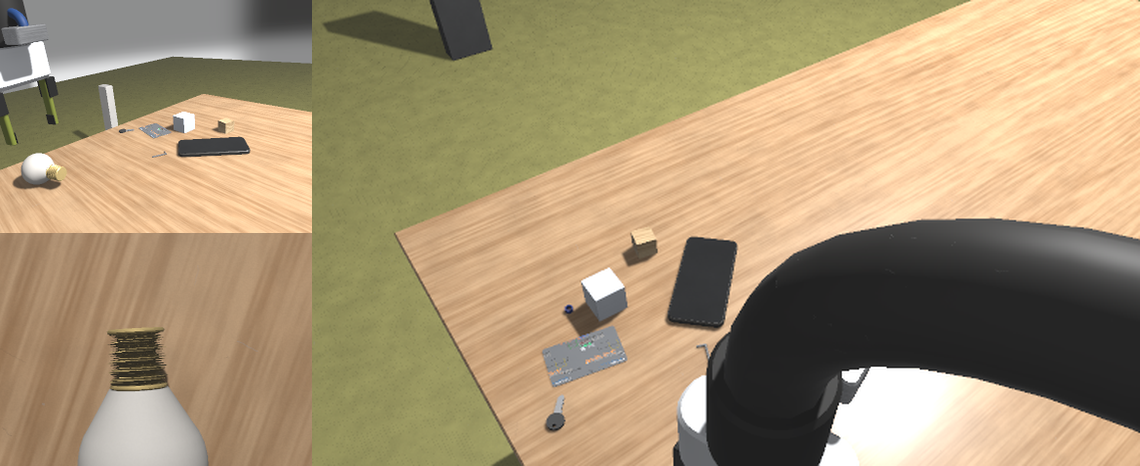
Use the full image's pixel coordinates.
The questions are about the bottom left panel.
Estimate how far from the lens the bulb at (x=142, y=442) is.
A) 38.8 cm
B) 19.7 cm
B
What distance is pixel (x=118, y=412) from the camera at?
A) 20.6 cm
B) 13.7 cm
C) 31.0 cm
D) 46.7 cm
A
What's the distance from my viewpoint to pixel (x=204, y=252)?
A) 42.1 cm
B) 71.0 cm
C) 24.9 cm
C
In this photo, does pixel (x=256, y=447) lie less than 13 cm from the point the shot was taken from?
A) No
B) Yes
A
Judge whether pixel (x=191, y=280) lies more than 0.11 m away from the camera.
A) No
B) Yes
B
